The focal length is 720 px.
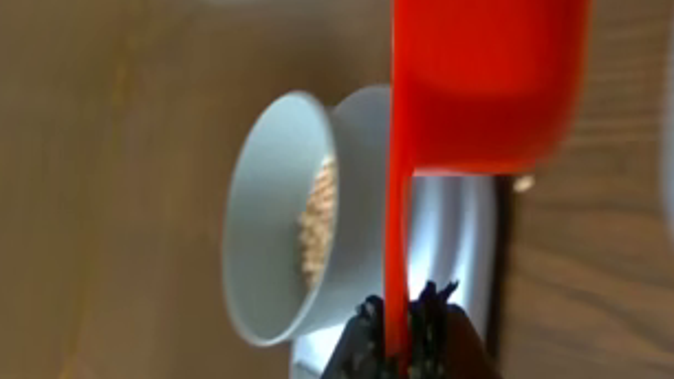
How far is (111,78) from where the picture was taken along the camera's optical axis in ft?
3.54

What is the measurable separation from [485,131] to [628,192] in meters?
0.20

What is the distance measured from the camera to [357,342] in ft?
0.29

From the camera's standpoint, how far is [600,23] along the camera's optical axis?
0.966 ft

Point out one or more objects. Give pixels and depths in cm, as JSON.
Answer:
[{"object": "red scoop", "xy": [487, 5], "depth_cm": 9.3}]

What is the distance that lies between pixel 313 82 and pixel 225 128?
0.17 m

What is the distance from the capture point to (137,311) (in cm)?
82.7

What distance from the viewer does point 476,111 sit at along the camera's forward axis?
9.6 cm

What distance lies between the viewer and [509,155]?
0.10m

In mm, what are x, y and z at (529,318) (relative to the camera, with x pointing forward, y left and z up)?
(312, -84, -55)

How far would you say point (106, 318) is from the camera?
3.074ft

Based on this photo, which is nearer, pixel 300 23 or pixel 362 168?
pixel 362 168

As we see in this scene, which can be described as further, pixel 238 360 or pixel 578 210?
pixel 238 360

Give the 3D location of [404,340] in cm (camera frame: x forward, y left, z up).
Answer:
(8.8, -0.8, -1.8)

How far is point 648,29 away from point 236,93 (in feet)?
1.45

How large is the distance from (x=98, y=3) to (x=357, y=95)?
0.81m

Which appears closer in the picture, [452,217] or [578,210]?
[578,210]

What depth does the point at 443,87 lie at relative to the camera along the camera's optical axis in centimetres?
9.4
